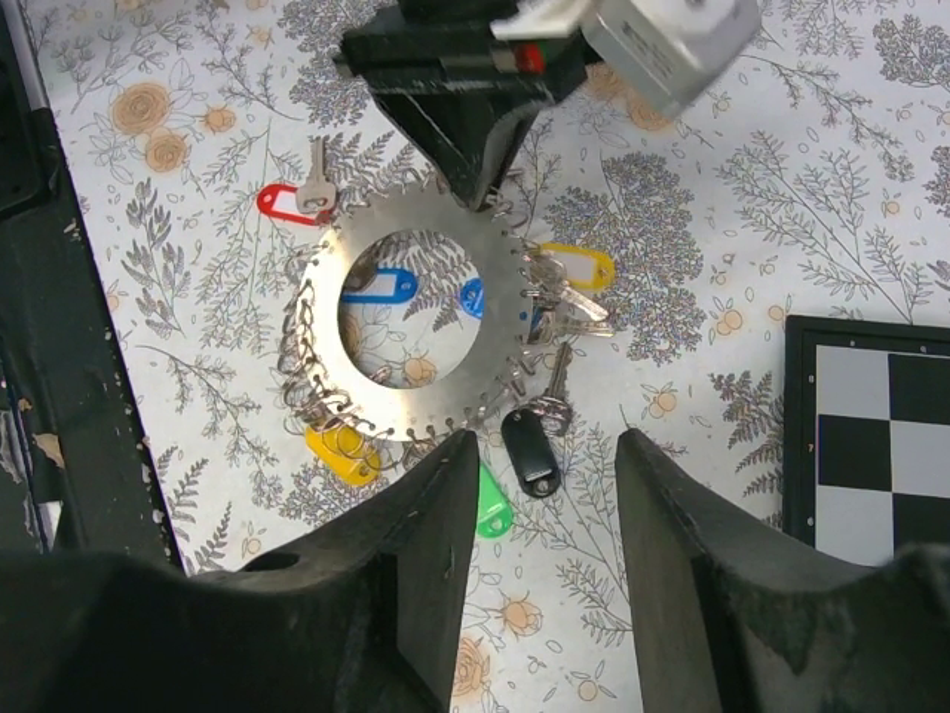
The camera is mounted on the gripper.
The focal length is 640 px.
(1) If the black key at (527, 446) stays put and the yellow tag at (352, 459) is nudged so they separate, which way is the yellow tag at (352, 459) nudged, right or left, as the camera sees it?
Solution: left
(2) Which side of the black key at (527, 446), left or right in the camera view, faces away from the yellow tag at (352, 459)?
Solution: right
